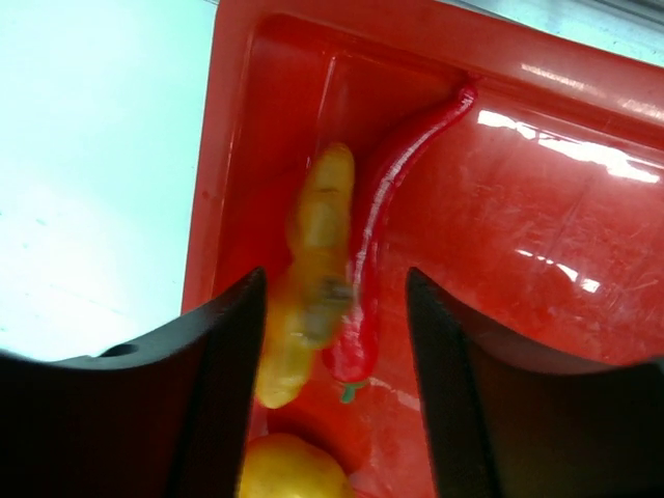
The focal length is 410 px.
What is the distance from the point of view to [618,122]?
6.52 inches

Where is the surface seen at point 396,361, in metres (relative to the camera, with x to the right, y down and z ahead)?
(0.036, 0.066, 0.245)

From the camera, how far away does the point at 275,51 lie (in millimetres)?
144

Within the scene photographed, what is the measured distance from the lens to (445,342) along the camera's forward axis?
0.096 m

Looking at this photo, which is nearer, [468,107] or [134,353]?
[134,353]

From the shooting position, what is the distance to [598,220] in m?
0.190

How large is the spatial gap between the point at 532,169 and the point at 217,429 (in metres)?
0.176

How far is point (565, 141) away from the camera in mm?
181

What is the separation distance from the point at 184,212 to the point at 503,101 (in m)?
0.187

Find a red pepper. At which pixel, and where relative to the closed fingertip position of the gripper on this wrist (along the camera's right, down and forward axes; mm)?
(389,187), offset (25, -47, 37)

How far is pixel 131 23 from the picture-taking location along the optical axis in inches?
8.61

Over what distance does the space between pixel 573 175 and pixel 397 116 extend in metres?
0.085

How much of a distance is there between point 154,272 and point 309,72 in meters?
0.170

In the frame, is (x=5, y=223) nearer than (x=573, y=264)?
No

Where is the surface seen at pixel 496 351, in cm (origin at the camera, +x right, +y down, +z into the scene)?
(2.8, 1.7, 7.1)

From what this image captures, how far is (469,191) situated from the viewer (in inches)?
7.85

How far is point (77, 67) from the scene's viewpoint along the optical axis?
0.234 metres

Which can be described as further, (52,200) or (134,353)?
(52,200)
